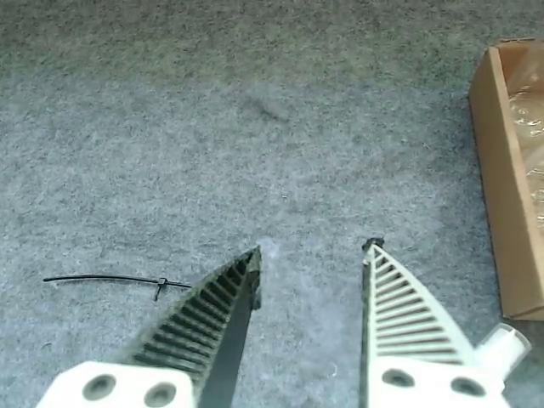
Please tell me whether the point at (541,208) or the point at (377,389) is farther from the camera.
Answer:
the point at (541,208)
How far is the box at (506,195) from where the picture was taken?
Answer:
200 mm
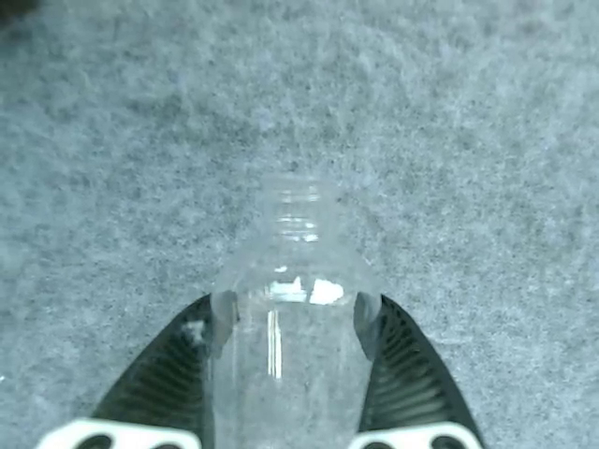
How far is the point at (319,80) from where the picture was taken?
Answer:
143 mm
